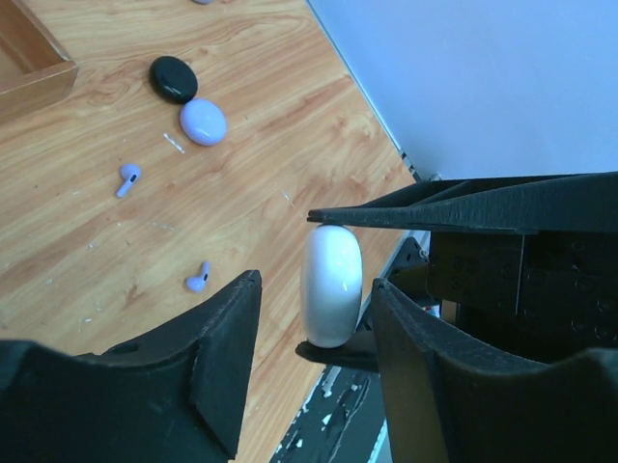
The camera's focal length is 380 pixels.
Operator: Depth reading at the spot at pixel x=457, y=209? I need it in m. Use a full sentence.
Robot: The spot at pixel x=457, y=209 sits 0.140 m from the camera.
Operator: Find the distance between the spot at pixel x=588, y=46 and the camera. I need it in m. Use a full sentence.
Robot: The distance between the lens and the spot at pixel x=588, y=46 is 0.546 m.
Operator: Tell me how far into the scene the spot at pixel x=455, y=292 sits, measured from the camera. I need it in m. Use a full sentence.
Robot: The camera is separated from the spot at pixel x=455, y=292 by 0.186 m.
Operator: depth from camera for the spot at pixel x=493, y=169
I need it in m. Use a full sentence.
Robot: The spot at pixel x=493, y=169 is at a depth of 0.717 m.
Operator: Say which is more distant from the camera: the spot at pixel x=547, y=374 or the spot at pixel x=278, y=205. Use a full sentence.
Robot: For the spot at pixel x=547, y=374 versus the spot at pixel x=278, y=205, the deeper object is the spot at pixel x=278, y=205.
Operator: How far into the scene is the spot at pixel x=458, y=86, counting from the camera? I need it in m. Use a full sentence.
Robot: From the lens, the spot at pixel x=458, y=86 is about 0.664 m away.
Operator: What's the as-the-crow-flies distance from the spot at pixel x=455, y=292 to the spot at pixel x=588, y=46? I need it in m. Use a full sentence.
Robot: The spot at pixel x=455, y=292 and the spot at pixel x=588, y=46 sit about 0.576 m from each other.
